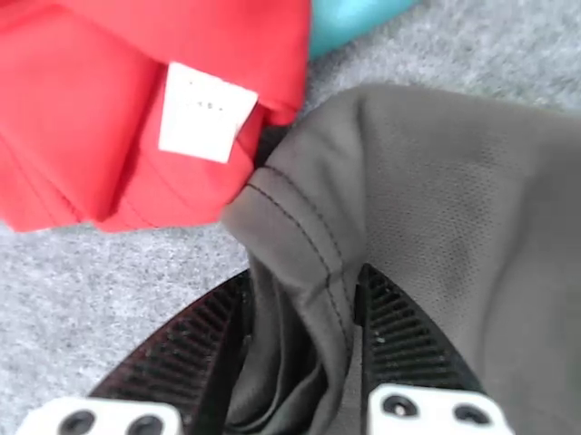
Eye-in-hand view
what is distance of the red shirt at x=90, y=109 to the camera 96mm.
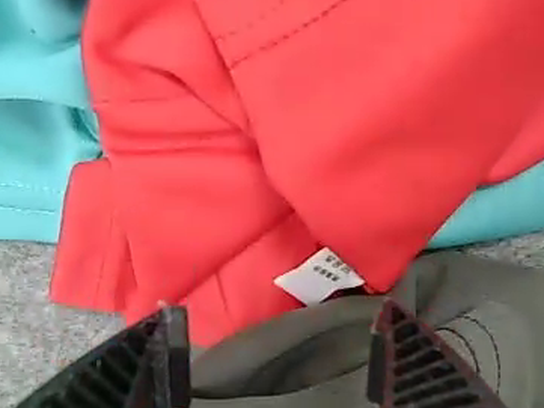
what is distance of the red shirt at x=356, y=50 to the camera 134mm.
